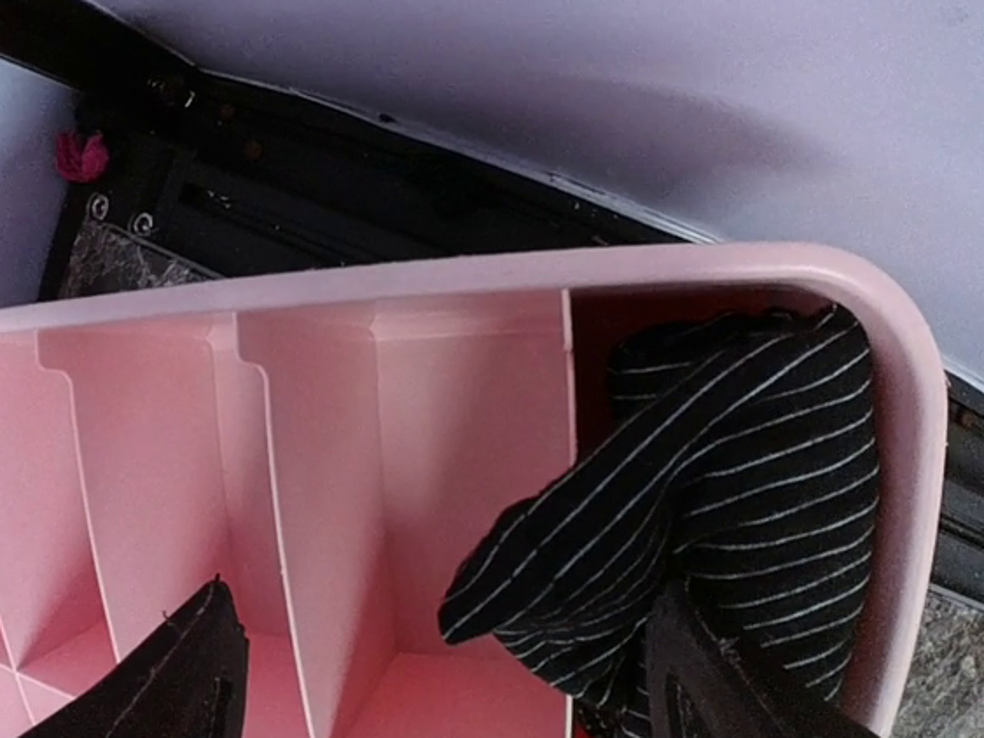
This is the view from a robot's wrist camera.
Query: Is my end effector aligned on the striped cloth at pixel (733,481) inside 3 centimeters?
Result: no
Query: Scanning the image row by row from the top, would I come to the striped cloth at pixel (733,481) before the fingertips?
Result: yes
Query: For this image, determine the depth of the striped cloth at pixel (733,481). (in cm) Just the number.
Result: 8.3
